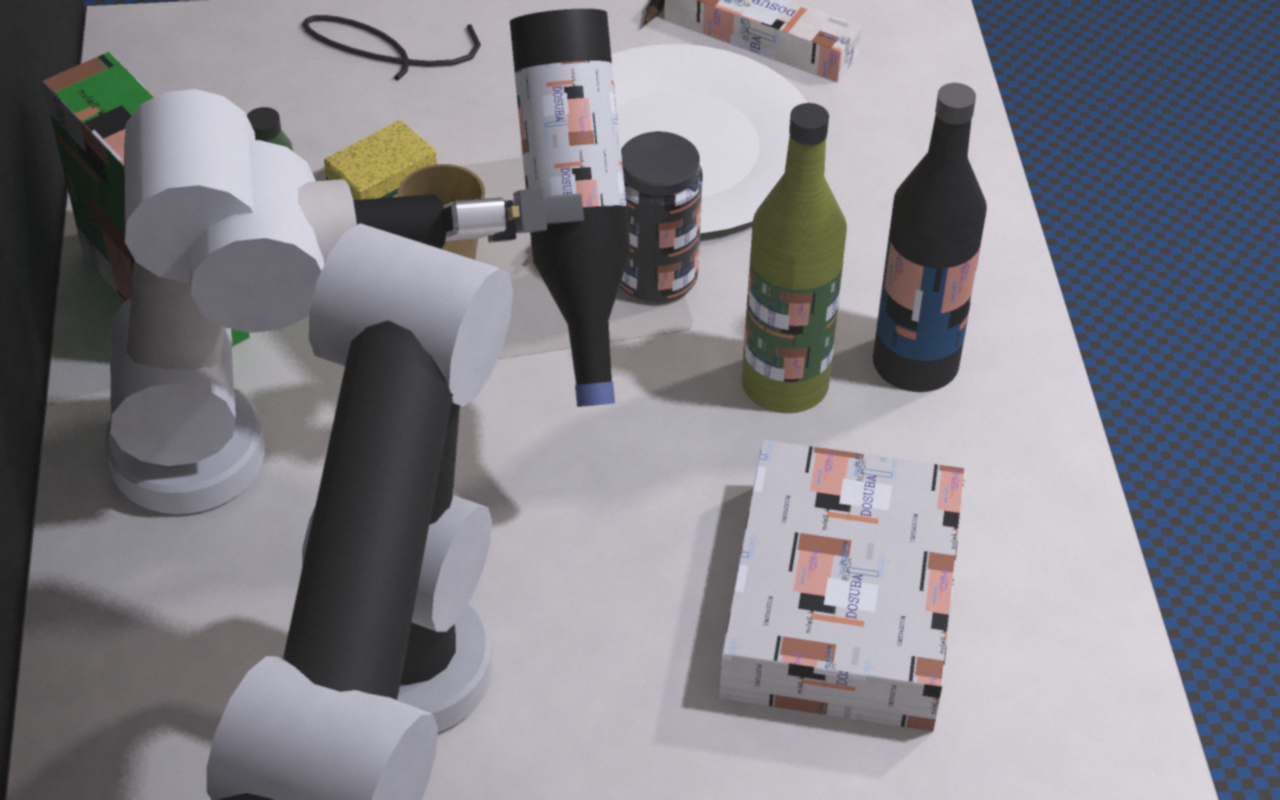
In this image, the depth of the jar at (662, 215) is roughly one hundred ninety-four centimetres.
In this image, the depth of the box at (844, 586) is roughly one hundred seventy-five centimetres.
In this image, the depth of the bottle at (575, 164) is roughly one hundred seventy-three centimetres.
In this image, the depth of pixel (1230, 343) is roughly three hundred three centimetres.
